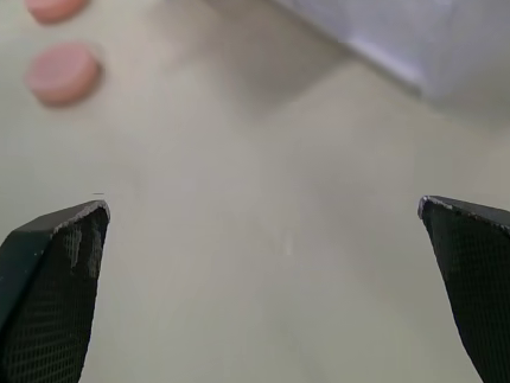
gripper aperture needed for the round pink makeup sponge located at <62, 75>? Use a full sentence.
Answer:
Edge to edge, the round pink makeup sponge located at <62, 75> spans 1.9 in.
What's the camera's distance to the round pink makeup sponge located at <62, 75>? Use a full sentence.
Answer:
The round pink makeup sponge located at <62, 75> is at a depth of 13.1 in.
